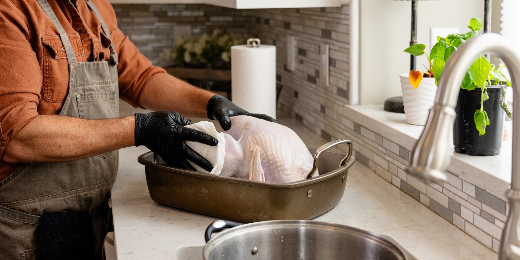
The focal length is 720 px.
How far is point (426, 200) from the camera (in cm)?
157.2
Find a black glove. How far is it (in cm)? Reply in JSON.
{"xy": [171, 138], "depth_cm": 154.0}
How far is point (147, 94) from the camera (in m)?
1.982
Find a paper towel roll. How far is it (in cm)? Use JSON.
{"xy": [254, 78], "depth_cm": 207.8}
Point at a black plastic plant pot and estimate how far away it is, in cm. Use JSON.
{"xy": [469, 128], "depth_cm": 143.0}
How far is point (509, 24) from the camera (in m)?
1.795
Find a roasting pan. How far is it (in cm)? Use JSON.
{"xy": [251, 191], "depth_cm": 143.1}
